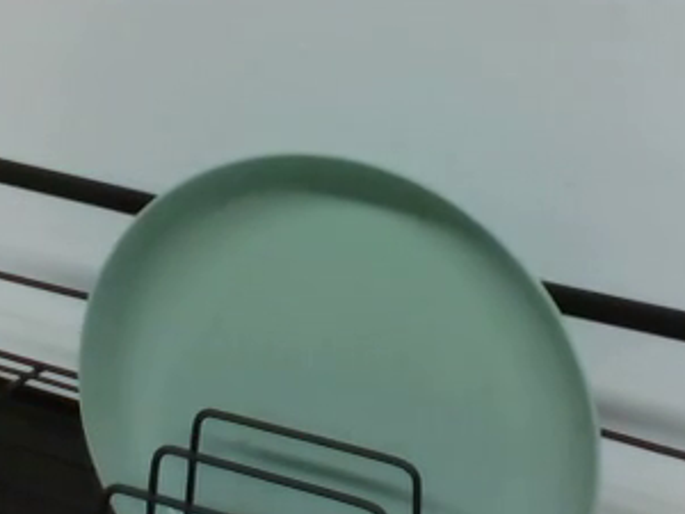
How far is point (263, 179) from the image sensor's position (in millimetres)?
422

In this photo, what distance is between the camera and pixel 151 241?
0.44 metres

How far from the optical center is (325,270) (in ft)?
1.41

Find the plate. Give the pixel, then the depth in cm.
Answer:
(345,398), 44.4 cm

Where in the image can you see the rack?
(663, 323)

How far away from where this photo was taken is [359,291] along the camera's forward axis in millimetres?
427

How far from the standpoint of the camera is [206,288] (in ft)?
1.48

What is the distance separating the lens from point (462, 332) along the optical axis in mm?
417

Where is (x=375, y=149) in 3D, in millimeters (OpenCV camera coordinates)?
(15, -49, 626)

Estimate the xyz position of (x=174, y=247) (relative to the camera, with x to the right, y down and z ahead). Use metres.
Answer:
(-0.055, -0.003, 0.446)

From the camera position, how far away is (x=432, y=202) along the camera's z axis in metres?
0.40

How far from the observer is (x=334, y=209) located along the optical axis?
0.42 m

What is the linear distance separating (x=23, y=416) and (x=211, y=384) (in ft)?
0.52

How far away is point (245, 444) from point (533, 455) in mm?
101

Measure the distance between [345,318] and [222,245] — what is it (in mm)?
47
